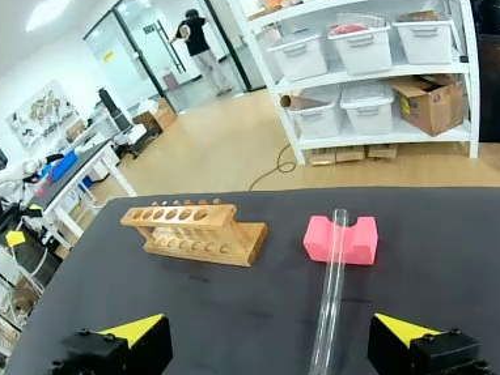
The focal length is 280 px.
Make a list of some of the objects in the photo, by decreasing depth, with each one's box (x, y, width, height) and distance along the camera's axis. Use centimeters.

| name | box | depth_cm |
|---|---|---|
| brown cardboard box | [132, 99, 45, 32] | 377.4 |
| brown cardboard box | [309, 148, 27, 18] | 178.7 |
| brown cardboard box | [335, 145, 30, 17] | 166.7 |
| white plastic storage bin | [288, 86, 55, 53] | 156.4 |
| brown cardboard box | [366, 144, 32, 15] | 154.9 |
| white metal shelf | [298, 115, 173, 35] | 141.5 |
| white plastic storage bin | [340, 82, 54, 53] | 135.8 |
| white metal shelf | [272, 55, 198, 39] | 128.1 |
| white plastic storage bin | [268, 29, 59, 52] | 125.4 |
| brown cardboard box | [386, 74, 80, 61] | 118.4 |
| white plastic storage bin | [329, 25, 64, 49] | 106.4 |
| white plastic storage bin | [394, 20, 60, 44] | 95.1 |
| wooden test tube rack | [120, 201, 148, 66] | 41.4 |
| pink plastic block | [304, 216, 74, 49] | 29.0 |

